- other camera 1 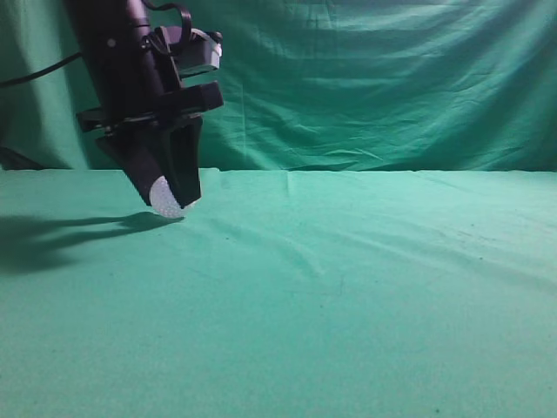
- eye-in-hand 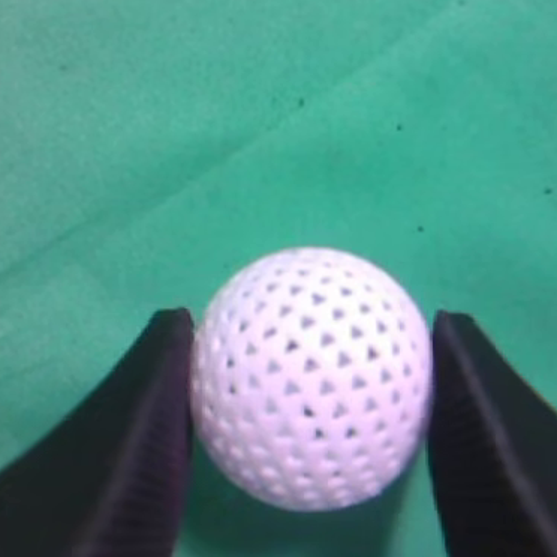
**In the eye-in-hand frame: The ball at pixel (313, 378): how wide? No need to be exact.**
0.03 metres.

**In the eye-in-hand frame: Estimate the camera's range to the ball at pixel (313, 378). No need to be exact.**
0.10 metres.

